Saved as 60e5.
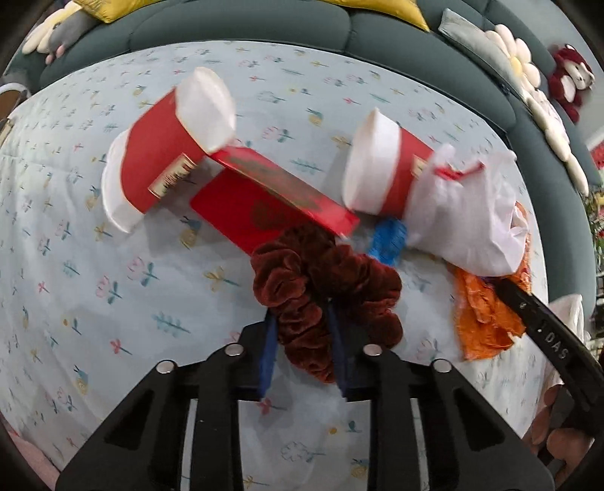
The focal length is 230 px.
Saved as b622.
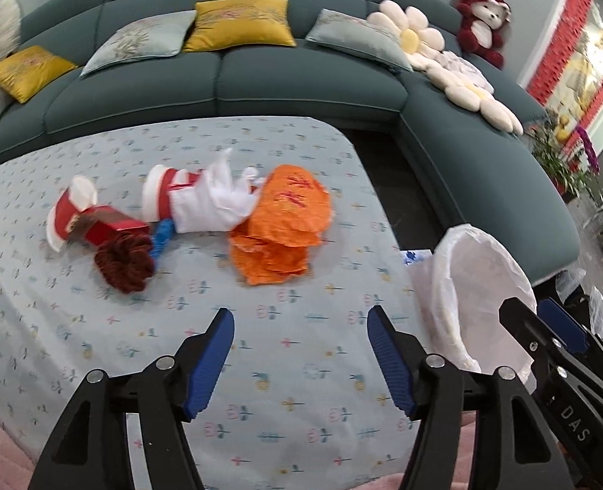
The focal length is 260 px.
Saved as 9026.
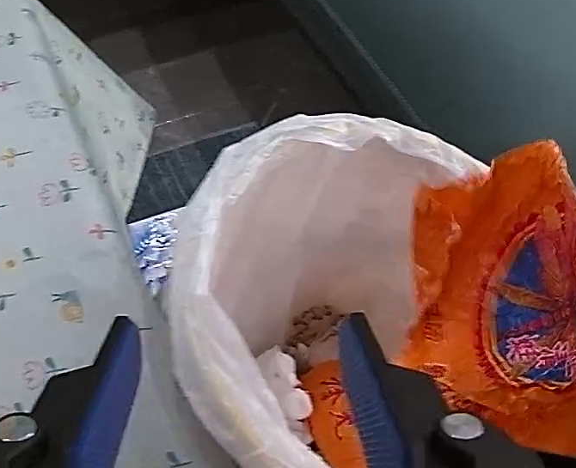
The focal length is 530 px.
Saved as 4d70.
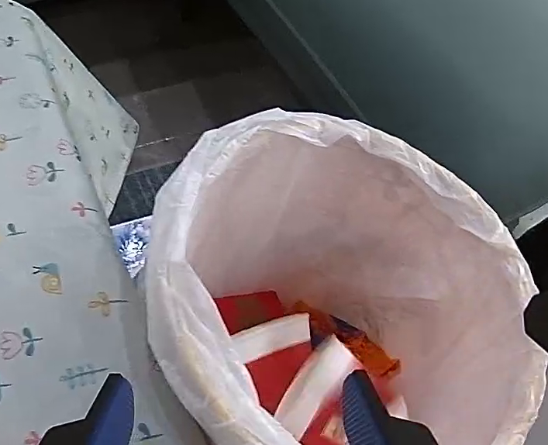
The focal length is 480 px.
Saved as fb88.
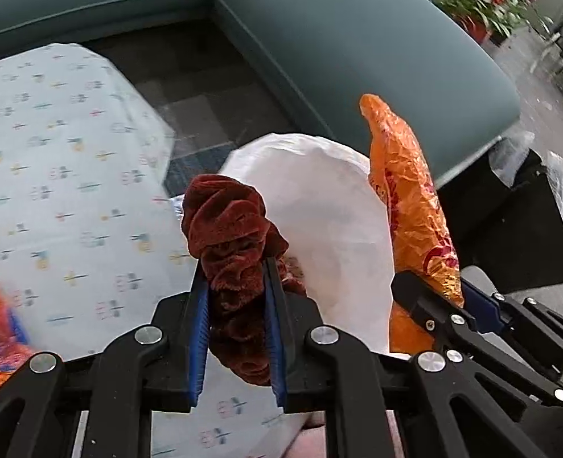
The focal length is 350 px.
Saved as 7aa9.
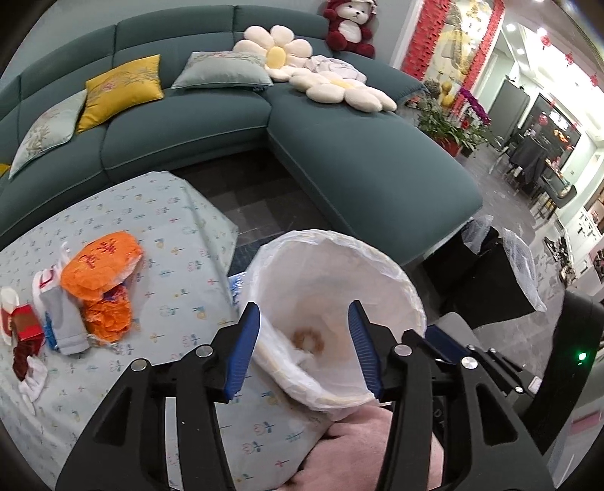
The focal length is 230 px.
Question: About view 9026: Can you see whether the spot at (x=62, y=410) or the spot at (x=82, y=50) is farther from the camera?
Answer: the spot at (x=82, y=50)

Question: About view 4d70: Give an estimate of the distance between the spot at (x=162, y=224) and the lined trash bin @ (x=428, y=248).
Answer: approximately 0.223 metres

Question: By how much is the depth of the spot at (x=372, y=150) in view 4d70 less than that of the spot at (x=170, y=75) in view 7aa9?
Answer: 0.479 metres

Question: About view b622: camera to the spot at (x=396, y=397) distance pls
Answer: approximately 0.076 metres

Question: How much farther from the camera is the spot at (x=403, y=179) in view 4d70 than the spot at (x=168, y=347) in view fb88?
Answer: 0.260 metres

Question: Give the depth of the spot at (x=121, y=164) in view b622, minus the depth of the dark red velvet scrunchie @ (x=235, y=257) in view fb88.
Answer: 0.233 metres

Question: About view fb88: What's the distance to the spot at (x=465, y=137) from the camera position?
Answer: approximately 0.675 metres

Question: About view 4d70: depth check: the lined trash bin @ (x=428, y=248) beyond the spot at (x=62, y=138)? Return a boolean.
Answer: true

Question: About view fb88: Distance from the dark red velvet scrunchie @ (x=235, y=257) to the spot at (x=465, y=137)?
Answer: approximately 0.736 metres

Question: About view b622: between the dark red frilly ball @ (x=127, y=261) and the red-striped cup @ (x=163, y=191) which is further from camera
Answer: the red-striped cup

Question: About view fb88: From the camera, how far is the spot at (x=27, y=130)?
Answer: approximately 0.303 metres

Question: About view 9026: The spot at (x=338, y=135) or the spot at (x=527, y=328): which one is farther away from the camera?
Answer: the spot at (x=338, y=135)

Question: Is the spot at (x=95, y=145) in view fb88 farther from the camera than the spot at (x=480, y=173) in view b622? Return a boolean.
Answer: false

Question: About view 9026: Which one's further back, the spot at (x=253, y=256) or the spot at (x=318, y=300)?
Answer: the spot at (x=318, y=300)

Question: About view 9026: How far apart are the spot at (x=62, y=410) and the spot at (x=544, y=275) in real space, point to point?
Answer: approximately 0.162 metres

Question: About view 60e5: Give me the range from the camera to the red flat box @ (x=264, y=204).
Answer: approximately 0.144 metres

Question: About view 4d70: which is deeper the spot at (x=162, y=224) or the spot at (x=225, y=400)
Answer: the spot at (x=162, y=224)

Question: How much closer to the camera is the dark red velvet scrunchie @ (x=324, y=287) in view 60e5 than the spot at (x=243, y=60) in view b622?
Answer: 0.605 metres

